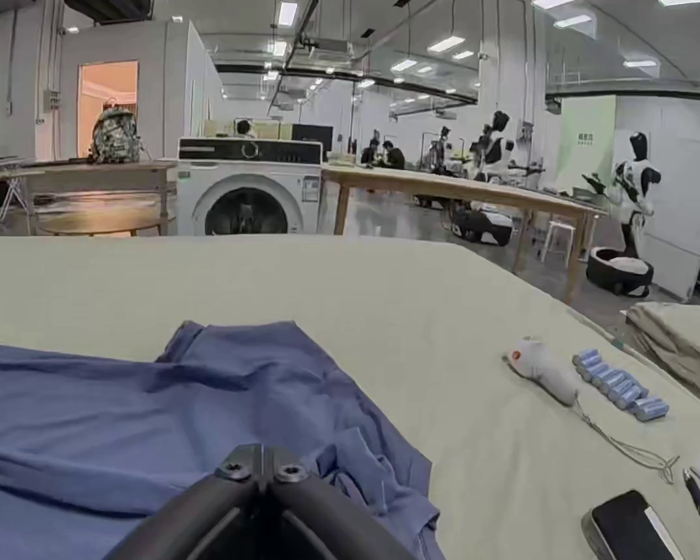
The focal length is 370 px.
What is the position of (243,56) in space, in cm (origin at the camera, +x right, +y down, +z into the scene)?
(-213.0, -505.4, 715.3)

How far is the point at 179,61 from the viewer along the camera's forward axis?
5.09m

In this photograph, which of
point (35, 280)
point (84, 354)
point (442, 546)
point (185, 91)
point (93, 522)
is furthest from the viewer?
point (185, 91)

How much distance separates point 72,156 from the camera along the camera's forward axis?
4.98m

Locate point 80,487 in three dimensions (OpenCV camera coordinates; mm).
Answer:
(-196, 163, 202)

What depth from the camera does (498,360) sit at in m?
0.50

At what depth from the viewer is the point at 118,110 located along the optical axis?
4.580 feet

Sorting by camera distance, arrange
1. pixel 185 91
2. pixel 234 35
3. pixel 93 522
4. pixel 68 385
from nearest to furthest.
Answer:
pixel 93 522 → pixel 68 385 → pixel 185 91 → pixel 234 35

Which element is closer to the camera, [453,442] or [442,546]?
[442,546]

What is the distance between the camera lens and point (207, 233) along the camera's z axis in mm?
1474

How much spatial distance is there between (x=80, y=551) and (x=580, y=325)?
826 millimetres

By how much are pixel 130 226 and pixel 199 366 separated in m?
1.48

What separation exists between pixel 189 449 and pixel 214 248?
2.119 ft

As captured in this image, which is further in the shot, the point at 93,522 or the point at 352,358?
the point at 352,358

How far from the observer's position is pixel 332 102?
7651 mm

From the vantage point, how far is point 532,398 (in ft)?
1.38

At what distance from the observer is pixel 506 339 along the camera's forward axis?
56.6cm

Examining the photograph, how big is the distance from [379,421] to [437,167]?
6.88m

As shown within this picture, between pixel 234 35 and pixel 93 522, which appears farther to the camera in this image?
pixel 234 35

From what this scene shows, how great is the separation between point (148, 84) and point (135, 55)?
0.61 meters

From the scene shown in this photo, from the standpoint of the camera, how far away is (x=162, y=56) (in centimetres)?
495.4

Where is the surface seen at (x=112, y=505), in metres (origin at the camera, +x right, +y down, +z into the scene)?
(-0.164, 0.169, 0.199)

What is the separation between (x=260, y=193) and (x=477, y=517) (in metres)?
1.41
